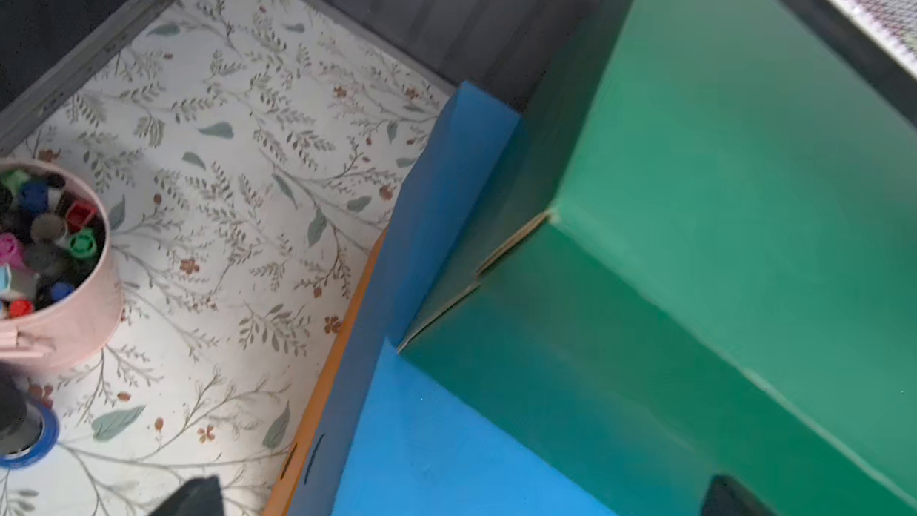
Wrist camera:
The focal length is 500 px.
Which way, left or right, should the box at pixel (735, 288) be dragged across the image to reach the pink pen cup at pixel (44, 341)?
Left.
Hey, if I nudge the gripper 8 cm forward, are the fingertips going to end up past the box at pixel (735, 288)? True or false?
True.
Seen from the camera, does the pink pen cup at pixel (44, 341) appear farther or closer than the box at pixel (735, 288)?
Farther.
